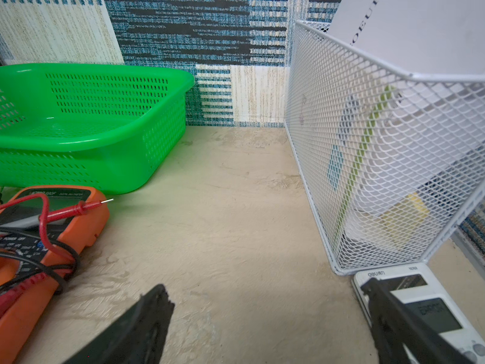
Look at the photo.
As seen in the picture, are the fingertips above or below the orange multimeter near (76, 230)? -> below
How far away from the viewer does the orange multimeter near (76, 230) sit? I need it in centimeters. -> 19.5 centimetres
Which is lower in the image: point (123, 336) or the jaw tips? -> point (123, 336)
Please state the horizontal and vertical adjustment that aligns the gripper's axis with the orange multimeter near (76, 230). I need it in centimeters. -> left 18.5 centimetres / down 4.0 centimetres
